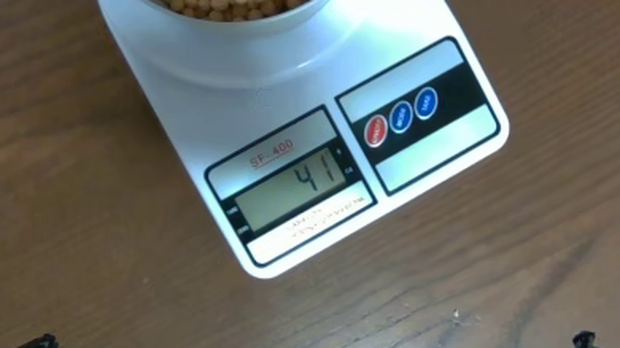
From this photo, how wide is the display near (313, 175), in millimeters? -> 19 mm
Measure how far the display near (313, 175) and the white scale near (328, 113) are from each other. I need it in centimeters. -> 3.1 cm
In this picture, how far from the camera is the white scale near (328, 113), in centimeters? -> 25.1 cm
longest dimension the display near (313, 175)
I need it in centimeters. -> 5.1 cm
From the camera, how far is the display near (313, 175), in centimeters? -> 25.2 cm
